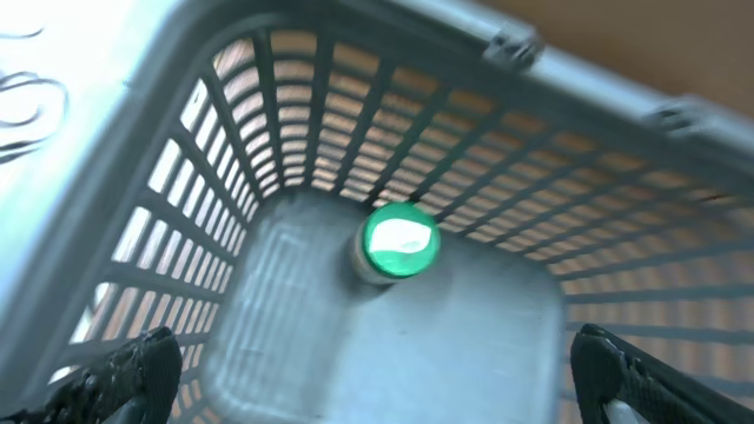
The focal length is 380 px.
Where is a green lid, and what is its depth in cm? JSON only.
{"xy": [402, 233], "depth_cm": 32.5}
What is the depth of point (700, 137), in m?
0.21
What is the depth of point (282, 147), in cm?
31.4
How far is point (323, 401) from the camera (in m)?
0.35
